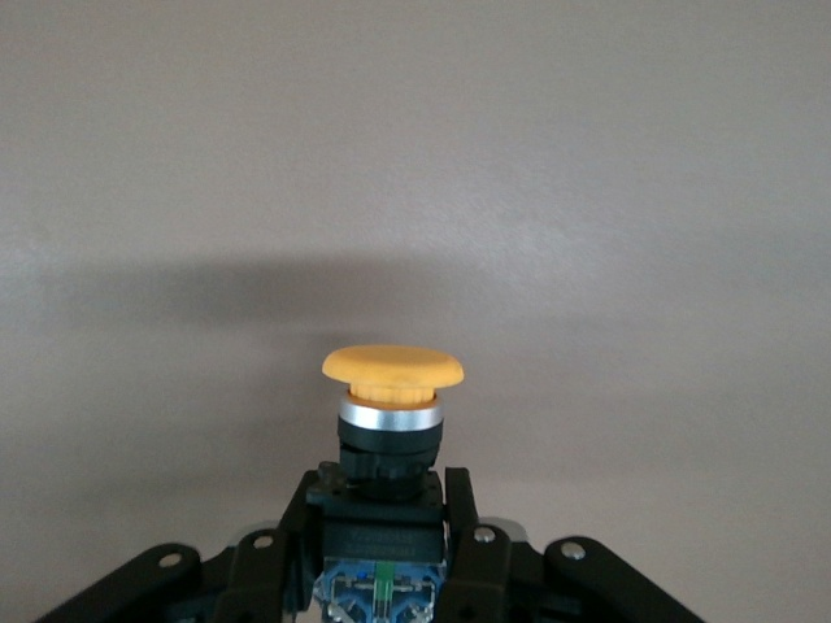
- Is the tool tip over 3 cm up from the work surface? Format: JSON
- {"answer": true}
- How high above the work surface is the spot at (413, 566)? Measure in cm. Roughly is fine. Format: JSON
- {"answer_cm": 11}
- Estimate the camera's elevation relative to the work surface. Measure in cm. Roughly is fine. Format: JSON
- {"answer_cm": 23}
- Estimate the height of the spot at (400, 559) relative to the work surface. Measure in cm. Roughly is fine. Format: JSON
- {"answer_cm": 11}
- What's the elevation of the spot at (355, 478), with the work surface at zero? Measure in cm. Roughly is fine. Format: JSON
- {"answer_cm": 10}
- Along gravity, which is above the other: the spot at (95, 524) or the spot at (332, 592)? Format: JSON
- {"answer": "spot at (332, 592)"}
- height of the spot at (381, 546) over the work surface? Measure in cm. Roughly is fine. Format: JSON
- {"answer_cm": 11}
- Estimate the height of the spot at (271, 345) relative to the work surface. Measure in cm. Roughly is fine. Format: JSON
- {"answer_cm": 0}
